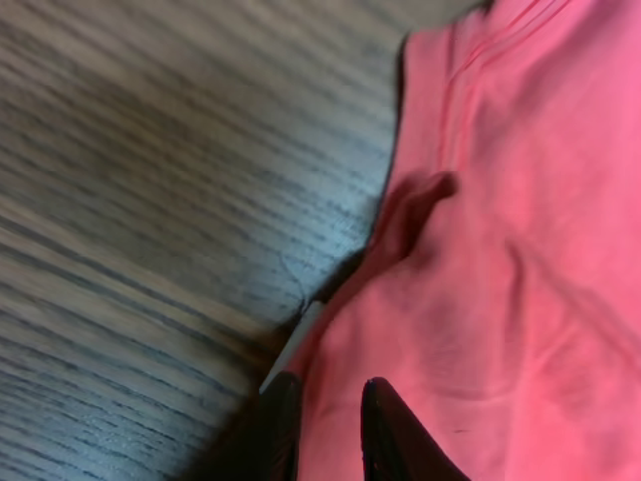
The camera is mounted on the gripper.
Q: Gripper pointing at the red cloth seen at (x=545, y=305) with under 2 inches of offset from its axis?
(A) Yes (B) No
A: (B) No
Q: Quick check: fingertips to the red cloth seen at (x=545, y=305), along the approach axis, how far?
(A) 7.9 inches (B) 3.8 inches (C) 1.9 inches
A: (C) 1.9 inches
